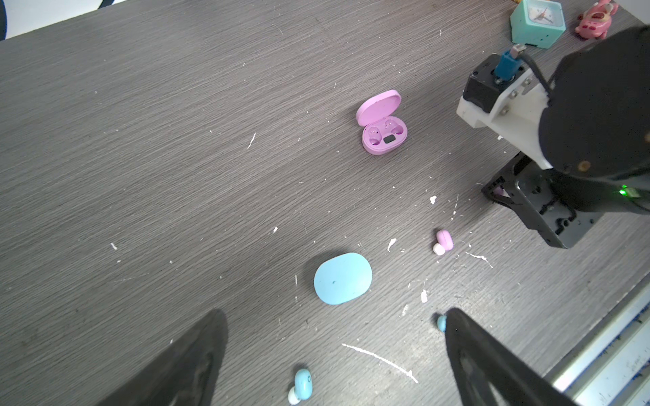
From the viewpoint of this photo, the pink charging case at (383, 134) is 28.2 cm away.
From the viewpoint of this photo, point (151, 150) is 29.0 cm away.
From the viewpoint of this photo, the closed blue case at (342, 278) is 22.1 cm away.
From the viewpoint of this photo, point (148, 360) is 21.7 cm away.
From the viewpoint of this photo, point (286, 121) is 30.9 cm away.
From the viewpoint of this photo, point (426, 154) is 29.7 cm away.
